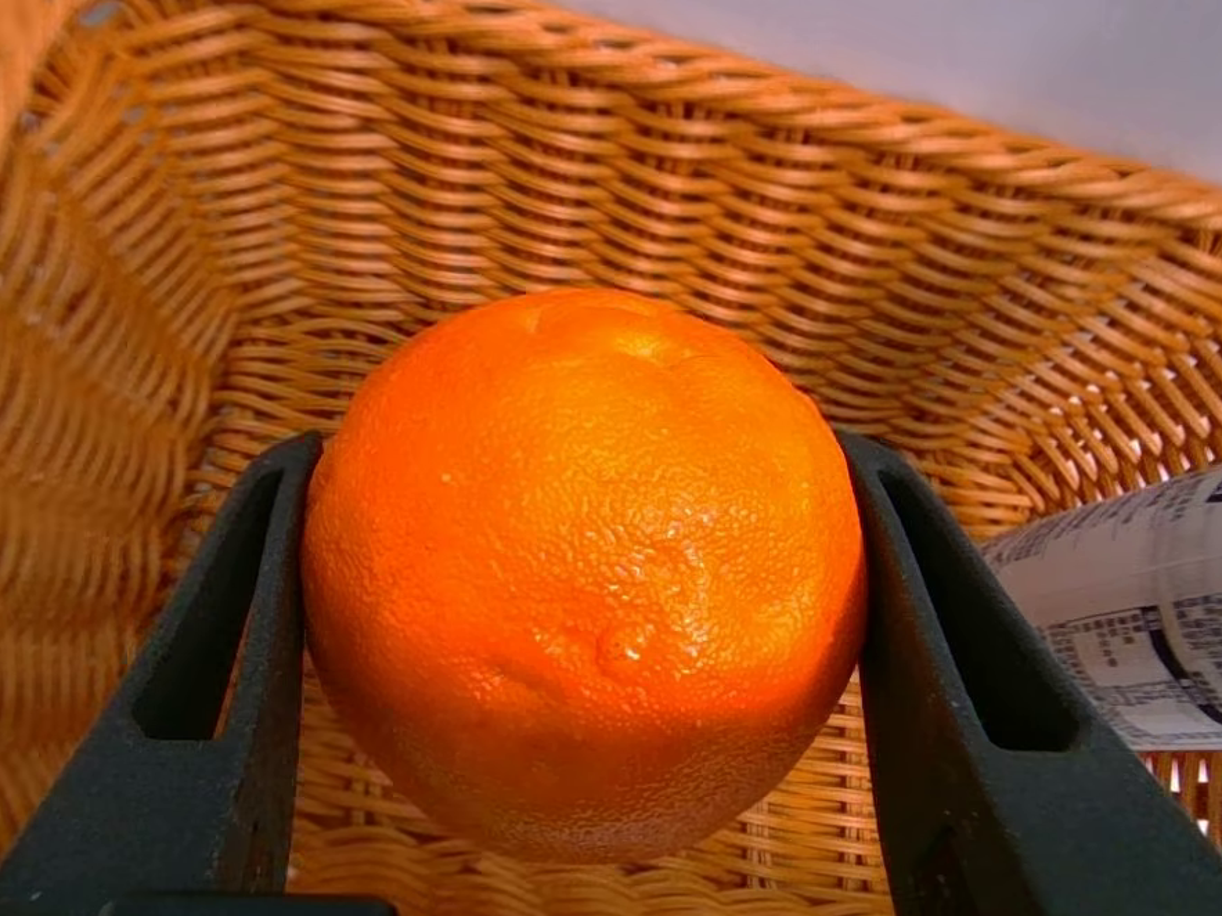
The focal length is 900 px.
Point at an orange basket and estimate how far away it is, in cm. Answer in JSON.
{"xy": [10, 455], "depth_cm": 15.3}
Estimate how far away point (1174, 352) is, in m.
0.213
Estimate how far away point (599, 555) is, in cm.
8.7
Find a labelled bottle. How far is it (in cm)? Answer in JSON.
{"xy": [1201, 580], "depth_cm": 13.9}
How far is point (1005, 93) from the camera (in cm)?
18.5
